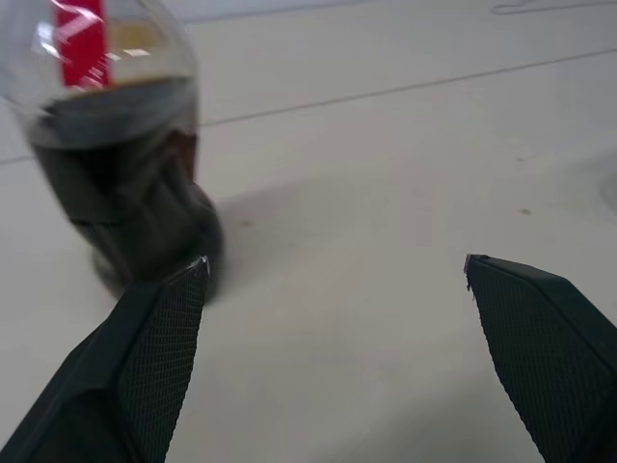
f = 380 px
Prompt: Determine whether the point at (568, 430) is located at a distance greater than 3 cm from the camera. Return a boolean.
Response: True

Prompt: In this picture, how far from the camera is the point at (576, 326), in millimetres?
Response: Roughly 64 mm from the viewpoint.

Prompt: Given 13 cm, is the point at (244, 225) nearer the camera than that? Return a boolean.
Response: False

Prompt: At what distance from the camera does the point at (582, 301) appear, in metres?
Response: Approximately 0.070 m.

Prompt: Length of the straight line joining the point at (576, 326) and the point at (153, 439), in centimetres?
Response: About 7.7 cm.

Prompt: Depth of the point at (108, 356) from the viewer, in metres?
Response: Somewhere near 0.061 m.

